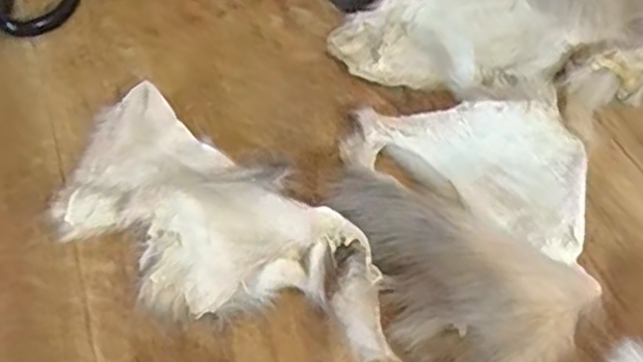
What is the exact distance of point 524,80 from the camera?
1.282 feet

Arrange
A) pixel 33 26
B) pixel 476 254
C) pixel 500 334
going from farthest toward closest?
pixel 33 26 → pixel 476 254 → pixel 500 334

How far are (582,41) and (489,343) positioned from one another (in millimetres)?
230

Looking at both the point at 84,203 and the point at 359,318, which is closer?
the point at 359,318

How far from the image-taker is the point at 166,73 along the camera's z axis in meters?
0.41

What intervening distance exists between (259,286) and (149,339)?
56 mm

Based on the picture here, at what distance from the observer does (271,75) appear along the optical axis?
0.41 metres

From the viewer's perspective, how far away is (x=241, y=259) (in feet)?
1.06

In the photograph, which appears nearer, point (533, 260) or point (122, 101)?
point (533, 260)

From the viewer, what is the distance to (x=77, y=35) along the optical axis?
441 mm

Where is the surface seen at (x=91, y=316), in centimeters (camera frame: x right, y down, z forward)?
(-11.0, 6.5, 31.9)

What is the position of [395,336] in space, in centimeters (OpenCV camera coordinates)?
(3.4, 7.1, 29.7)

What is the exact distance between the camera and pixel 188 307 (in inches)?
12.36

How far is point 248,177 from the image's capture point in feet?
1.13

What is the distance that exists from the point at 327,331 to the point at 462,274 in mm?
70

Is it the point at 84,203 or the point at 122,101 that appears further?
the point at 122,101

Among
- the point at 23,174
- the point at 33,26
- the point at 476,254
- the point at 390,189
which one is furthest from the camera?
the point at 33,26

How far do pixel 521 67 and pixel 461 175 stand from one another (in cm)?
9.7

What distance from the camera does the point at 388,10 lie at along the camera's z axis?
430 mm

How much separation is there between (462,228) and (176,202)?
0.474ft

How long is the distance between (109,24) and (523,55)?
0.27 meters

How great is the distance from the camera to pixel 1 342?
0.31 m

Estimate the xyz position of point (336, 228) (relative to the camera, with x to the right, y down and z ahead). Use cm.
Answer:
(0.7, 2.3, 32.3)
